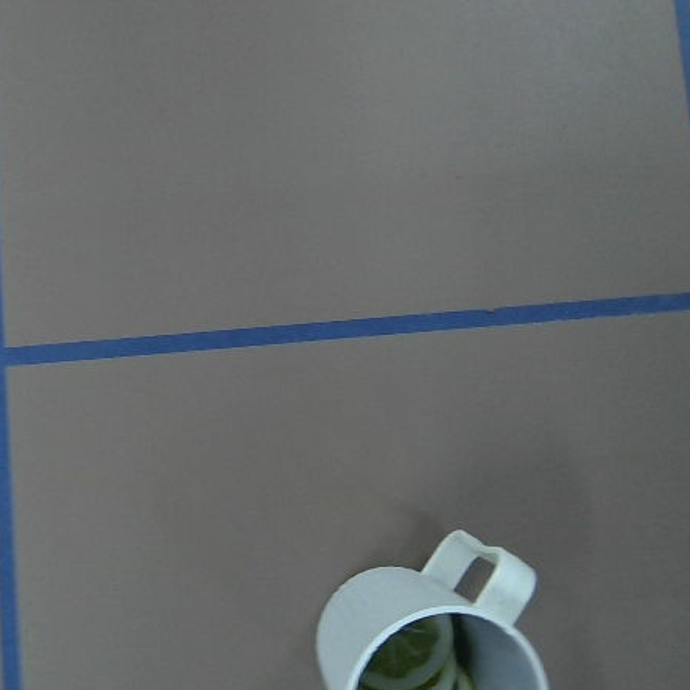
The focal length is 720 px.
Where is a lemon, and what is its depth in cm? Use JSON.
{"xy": [416, 651], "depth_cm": 35.0}
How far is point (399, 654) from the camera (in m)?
0.350
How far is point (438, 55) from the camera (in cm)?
40.5
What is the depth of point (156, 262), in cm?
38.9
